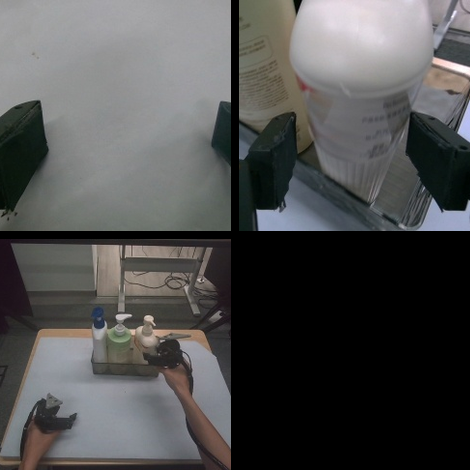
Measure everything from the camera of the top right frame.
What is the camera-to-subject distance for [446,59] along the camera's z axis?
4.259ft

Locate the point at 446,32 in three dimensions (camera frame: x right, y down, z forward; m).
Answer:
(0.603, -0.551, 1.443)

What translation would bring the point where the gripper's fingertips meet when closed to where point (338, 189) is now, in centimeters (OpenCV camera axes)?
(-0.9, 4.3, 3.2)

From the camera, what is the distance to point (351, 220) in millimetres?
199

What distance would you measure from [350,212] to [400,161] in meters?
0.080

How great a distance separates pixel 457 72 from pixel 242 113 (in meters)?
0.201

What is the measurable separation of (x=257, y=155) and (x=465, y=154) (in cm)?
6.9

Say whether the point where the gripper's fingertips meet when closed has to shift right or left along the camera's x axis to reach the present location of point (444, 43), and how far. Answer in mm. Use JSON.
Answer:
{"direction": "right", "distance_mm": 566}

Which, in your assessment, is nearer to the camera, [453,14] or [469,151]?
[469,151]

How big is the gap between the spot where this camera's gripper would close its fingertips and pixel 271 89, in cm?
7.0

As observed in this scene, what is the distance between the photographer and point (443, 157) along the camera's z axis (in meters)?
0.079

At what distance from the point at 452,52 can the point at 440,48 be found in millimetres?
71

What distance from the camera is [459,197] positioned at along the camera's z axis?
0.078 meters

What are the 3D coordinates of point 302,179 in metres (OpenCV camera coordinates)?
(-0.053, 0.065, 0.207)

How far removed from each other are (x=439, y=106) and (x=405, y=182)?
3.73 inches

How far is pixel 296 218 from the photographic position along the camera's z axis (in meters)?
0.198

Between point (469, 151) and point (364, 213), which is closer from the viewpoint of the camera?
point (469, 151)

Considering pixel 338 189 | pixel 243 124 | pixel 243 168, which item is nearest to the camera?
pixel 243 168

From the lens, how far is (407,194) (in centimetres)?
21.6

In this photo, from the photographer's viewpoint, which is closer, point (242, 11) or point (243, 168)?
point (243, 168)

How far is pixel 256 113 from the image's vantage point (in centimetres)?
15.6

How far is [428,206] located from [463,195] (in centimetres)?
6.9

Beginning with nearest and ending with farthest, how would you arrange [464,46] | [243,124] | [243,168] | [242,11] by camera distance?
[243,168] < [242,11] < [243,124] < [464,46]

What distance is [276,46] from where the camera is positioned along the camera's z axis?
0.125 m

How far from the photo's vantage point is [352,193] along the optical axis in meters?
0.140

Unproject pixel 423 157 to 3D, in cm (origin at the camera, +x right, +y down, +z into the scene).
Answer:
(2.9, 1.8, 9.2)

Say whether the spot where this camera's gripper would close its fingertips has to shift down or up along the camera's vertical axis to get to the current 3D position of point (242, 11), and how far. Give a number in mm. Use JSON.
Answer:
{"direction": "up", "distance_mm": 61}
